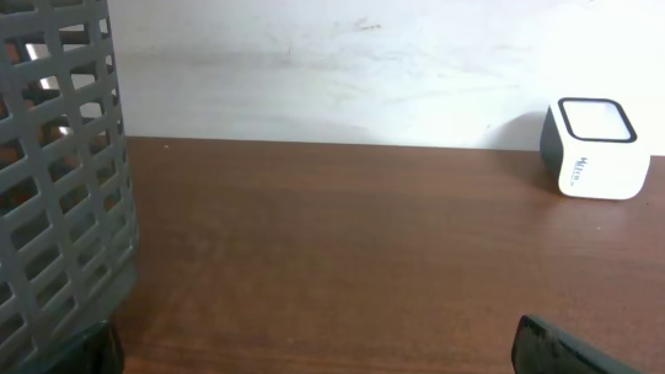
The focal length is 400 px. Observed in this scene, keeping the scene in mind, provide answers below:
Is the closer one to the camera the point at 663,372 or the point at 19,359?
the point at 19,359

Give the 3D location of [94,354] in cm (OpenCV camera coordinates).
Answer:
(-5.0, 3.5, 8.1)

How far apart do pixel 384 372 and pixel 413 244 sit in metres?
0.15

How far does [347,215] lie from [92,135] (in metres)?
0.27

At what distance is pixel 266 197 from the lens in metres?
0.49

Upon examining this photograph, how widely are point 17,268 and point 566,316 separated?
38.0 centimetres

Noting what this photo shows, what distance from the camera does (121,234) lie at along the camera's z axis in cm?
30.8

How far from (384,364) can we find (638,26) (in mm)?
529

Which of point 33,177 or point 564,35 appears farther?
point 564,35

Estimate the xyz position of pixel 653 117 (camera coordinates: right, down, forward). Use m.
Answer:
(0.442, -0.095, 0.560)

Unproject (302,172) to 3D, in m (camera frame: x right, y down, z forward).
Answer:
(-0.041, -0.019, 0.548)

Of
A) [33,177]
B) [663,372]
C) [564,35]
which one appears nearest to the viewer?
[33,177]

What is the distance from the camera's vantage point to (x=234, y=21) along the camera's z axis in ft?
1.87

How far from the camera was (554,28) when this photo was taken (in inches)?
20.66

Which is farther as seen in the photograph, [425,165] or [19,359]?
[425,165]

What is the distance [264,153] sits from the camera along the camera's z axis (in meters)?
0.60

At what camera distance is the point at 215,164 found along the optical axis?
1.883 feet

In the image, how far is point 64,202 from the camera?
24.6cm

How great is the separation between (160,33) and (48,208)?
447 mm

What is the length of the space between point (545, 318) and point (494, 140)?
0.34m

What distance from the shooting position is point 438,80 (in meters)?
0.57

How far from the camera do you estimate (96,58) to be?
25.0 cm

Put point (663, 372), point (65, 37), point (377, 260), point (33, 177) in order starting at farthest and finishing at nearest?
1. point (377, 260)
2. point (663, 372)
3. point (65, 37)
4. point (33, 177)
